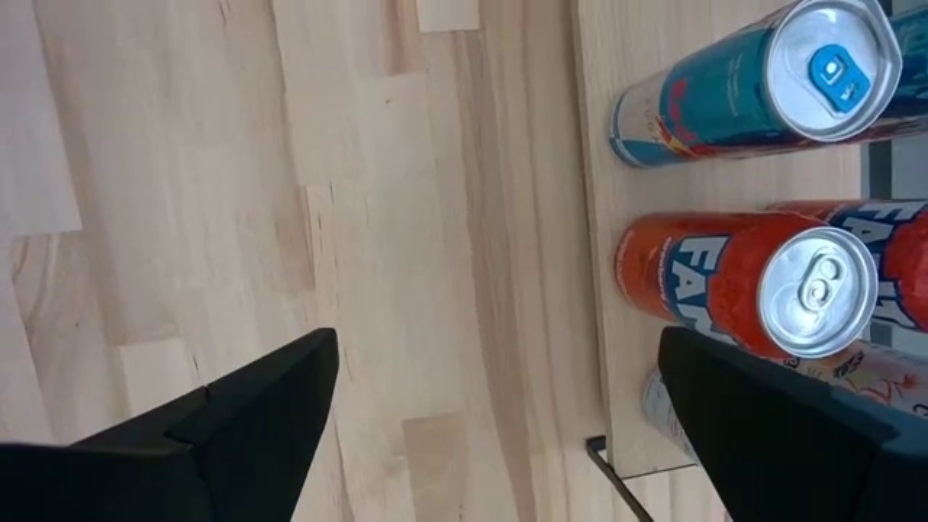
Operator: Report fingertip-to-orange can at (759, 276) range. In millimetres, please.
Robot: Approximately 136 mm
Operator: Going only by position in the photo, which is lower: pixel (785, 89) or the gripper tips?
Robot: The gripper tips
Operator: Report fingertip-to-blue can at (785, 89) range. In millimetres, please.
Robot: Approximately 145 mm
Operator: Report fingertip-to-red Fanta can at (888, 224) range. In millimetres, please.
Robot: Approximately 228 mm
